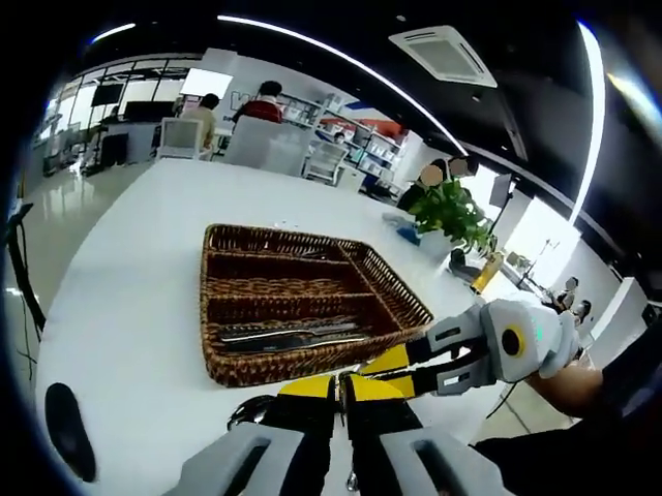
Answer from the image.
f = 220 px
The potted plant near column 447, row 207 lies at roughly 70 cm from the camera.
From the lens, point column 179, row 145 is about 130 cm away.
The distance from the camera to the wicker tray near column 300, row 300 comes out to 28 cm.
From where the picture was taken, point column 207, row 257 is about 25 cm away.
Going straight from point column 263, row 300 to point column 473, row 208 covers 74 cm.
